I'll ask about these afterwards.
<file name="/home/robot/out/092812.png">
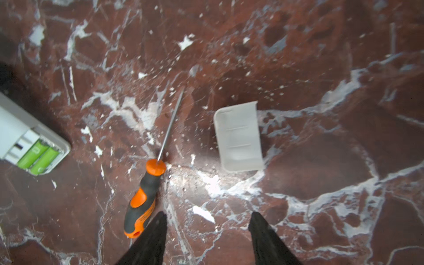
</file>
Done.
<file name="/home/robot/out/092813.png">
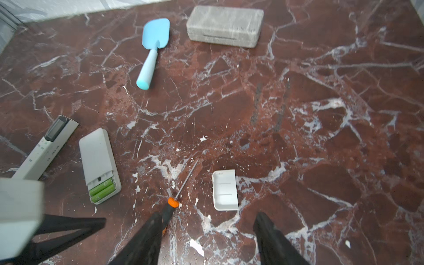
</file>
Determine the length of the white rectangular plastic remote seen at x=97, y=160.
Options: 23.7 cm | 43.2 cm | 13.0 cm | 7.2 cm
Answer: 13.0 cm
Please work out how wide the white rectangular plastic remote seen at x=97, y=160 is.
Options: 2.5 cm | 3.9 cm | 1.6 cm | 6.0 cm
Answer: 6.0 cm
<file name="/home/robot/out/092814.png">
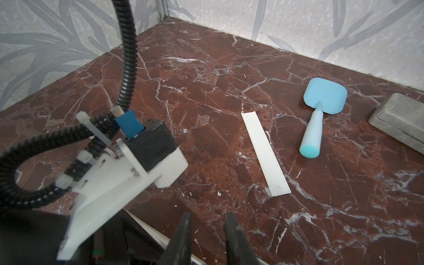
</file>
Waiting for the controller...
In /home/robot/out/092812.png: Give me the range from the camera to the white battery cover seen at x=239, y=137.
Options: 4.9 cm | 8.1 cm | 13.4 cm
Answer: 13.4 cm
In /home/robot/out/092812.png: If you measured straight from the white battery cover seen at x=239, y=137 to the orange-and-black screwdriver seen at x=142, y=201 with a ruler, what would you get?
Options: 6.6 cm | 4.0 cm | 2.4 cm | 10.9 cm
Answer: 10.9 cm
